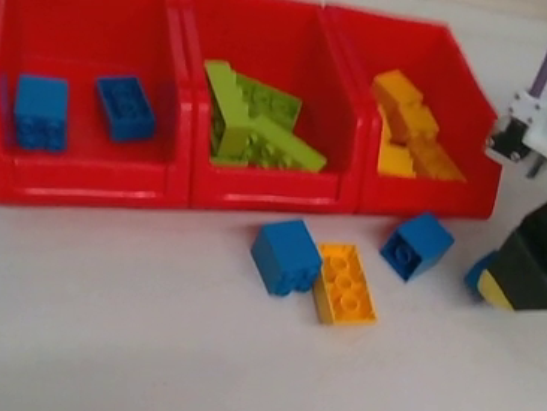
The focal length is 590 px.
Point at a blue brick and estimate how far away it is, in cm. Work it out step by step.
Pixel: (286, 254)
Opposite edges: (273, 225), (301, 291)
Apparent size = √((301 - 273)² + (291 - 225)²) = 72 px
Physical size ≈ 4.8 cm
Depth = focal length × physical size / apparent size = 590 × 4.8 / 72 = 39.3 cm
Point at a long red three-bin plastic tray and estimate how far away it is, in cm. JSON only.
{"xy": [76, 23], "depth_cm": 43.1}
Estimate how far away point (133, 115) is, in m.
0.422
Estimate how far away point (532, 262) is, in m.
0.373
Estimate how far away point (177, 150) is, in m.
0.370
